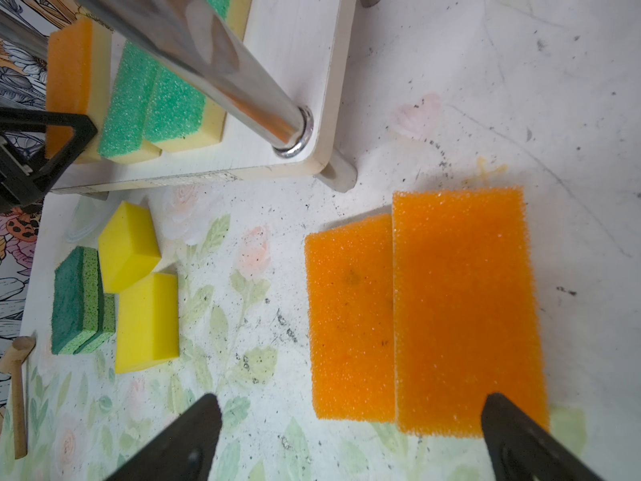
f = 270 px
**Question:** To close up the packing gap between the gripper and the yellow sponge at [130, 256], which direction should the yellow sponge at [130, 256] be pushed, as seen from the camera, right or left?
(A) left
(B) right
**Answer:** (B) right

**Question:** In a swap of the yellow sponge at [130, 256] and the orange sponge at [347, 253], is the orange sponge at [347, 253]'s trip across the image toward the right or left?
(A) right
(B) left
**Answer:** (B) left

**Question:** When passing the orange sponge at [347, 253] over to the dark green sponge at [77, 311], does the object travel rightward in the photo?
(A) no
(B) yes
**Answer:** (A) no

**Question:** Would a depth camera at this viewpoint give the orange sponge at [347, 253] a greater depth reading than the dark green sponge at [77, 311]?
(A) no
(B) yes
**Answer:** (A) no

